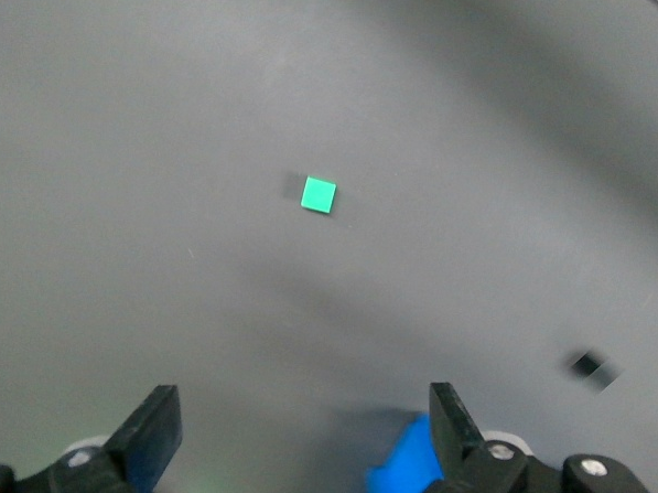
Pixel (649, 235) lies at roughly 23.0 in from the camera.
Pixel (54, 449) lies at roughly 24.6 in from the camera.
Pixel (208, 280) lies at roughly 22.6 in from the camera.
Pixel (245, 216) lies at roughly 21.9 in from the camera.
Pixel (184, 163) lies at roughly 21.1 in from the camera.
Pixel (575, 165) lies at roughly 21.9 in from the camera.
